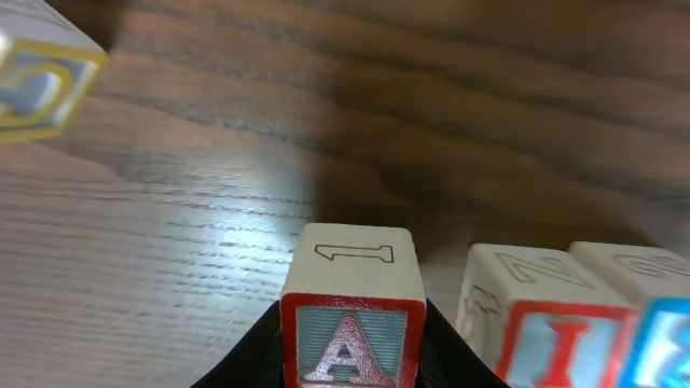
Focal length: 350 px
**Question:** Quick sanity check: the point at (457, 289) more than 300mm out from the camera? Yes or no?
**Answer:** no

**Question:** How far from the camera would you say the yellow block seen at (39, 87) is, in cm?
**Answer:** about 8cm

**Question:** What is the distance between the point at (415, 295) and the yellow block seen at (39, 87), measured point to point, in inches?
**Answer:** about 4in

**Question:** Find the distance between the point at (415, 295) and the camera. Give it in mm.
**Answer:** about 71mm

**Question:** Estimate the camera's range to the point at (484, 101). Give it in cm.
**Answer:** about 10cm

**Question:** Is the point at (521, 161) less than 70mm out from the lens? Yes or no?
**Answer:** no

